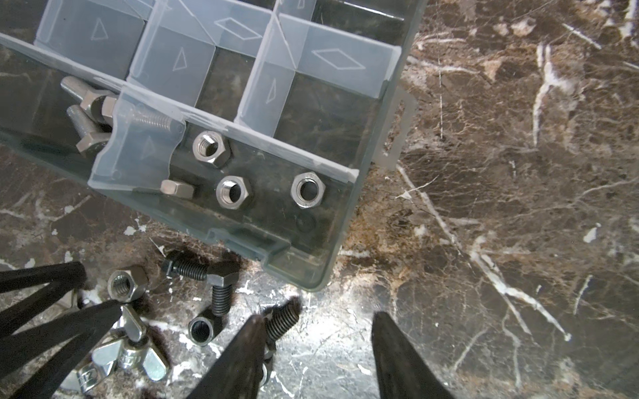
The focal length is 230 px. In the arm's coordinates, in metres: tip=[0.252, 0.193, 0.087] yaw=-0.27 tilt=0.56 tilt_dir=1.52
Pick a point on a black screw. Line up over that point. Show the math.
Black screw: at (281, 323)
Spot straight below the gripper: (331, 276)
Error right in the image ≈ -0.035 m
Error up in the image ≈ -0.028 m
Image right, in the arm's axes = (cos(yaw), sin(yaw)) = (cos(-0.27), sin(-0.27)) = (0.964, -0.267)
Image up, in the arm's axes = (-sin(yaw), cos(yaw)) = (0.267, 0.964)
Move = error right × image right + error up × image up = -0.035 × (0.964, -0.267) + (-0.028) × (0.267, 0.964) = (-0.041, -0.018) m
New position = tip + move = (0.252, 0.193) + (-0.041, -0.018) = (0.211, 0.175) m
Distance to move = √((-0.041)² + (-0.018)²) = 0.045 m
Lined up before moving (within 0.02 m)? 0.045 ≥ 0.02, so no
